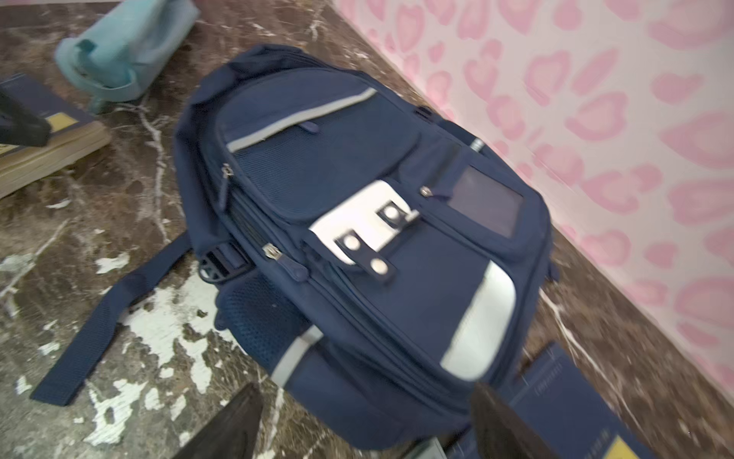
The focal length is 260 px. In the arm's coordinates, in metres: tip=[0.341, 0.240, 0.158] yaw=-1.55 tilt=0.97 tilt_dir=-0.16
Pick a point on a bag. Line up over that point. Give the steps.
Bag: pixel (368, 231)
Going straight down, the gripper lands at: (326, 375)
Offset right in the image ≈ 0.034 m
Offset up in the image ≈ 0.114 m
Image right, in the arm's axes = (cos(yaw), sin(yaw)) = (cos(-1.55), sin(-1.55)) = (0.021, -1.000)
Image up, in the arm's axes = (-sin(yaw), cos(yaw)) = (1.000, 0.021)
Move = offset right × image right + offset up × image up = 0.034 × (0.021, -1.000) + 0.114 × (1.000, 0.021) = (0.115, -0.032) m
Goal = tip + move = (0.341, 0.240) + (0.115, -0.032) = (0.456, 0.208) m
Distance to move = √(0.115² + (-0.032)²) = 0.119 m
Lined up already (within 0.02 m)? 0.119 ≥ 0.02, so no
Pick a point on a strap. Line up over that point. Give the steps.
Strap: pixel (93, 333)
Going straight down, the gripper lands at: (326, 375)
Offset right in the image ≈ -0.179 m
Offset up in the image ≈ 0.029 m
Image right, in the arm's axes = (cos(yaw), sin(yaw)) = (cos(-1.55), sin(-1.55)) = (0.021, -1.000)
Image up, in the arm's axes = (-sin(yaw), cos(yaw)) = (1.000, 0.021)
Move = offset right × image right + offset up × image up = -0.179 × (0.021, -1.000) + 0.029 × (1.000, 0.021) = (0.025, 0.180) m
Goal = tip + move = (0.341, 0.240) + (0.025, 0.180) = (0.366, 0.420) m
Distance to move = √(0.025² + 0.180²) = 0.182 m
Lined up already (within 0.02 m)? 0.182 ≥ 0.02, so no
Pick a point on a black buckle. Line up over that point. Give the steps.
Black buckle: pixel (225, 262)
Going straight down, the gripper lands at: (326, 375)
Offset right in the image ≈ -0.086 m
Offset up in the image ≈ 0.079 m
Image right, in the arm's axes = (cos(yaw), sin(yaw)) = (cos(-1.55), sin(-1.55)) = (0.021, -1.000)
Image up, in the arm's axes = (-sin(yaw), cos(yaw)) = (1.000, 0.021)
Move = offset right × image right + offset up × image up = -0.086 × (0.021, -1.000) + 0.079 × (1.000, 0.021) = (0.077, 0.088) m
Goal = tip + move = (0.341, 0.240) + (0.077, 0.088) = (0.418, 0.328) m
Distance to move = √(0.077² + 0.088²) = 0.117 m
Lined up already (within 0.02 m)? 0.117 ≥ 0.02, so no
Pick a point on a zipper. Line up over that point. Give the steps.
Zipper: pixel (426, 192)
Going straight down, the gripper lands at: (326, 375)
Offset right in the image ≈ 0.106 m
Offset up in the image ≈ 0.172 m
Image right, in the arm's axes = (cos(yaw), sin(yaw)) = (cos(-1.55), sin(-1.55)) = (0.021, -1.000)
Image up, in the arm's axes = (-sin(yaw), cos(yaw)) = (1.000, 0.021)
Move = offset right × image right + offset up × image up = 0.106 × (0.021, -1.000) + 0.172 × (1.000, 0.021) = (0.174, -0.102) m
Goal = tip + move = (0.341, 0.240) + (0.174, -0.102) = (0.515, 0.138) m
Distance to move = √(0.174² + (-0.102)²) = 0.202 m
Lined up already (within 0.02 m)? 0.202 ≥ 0.02, so no
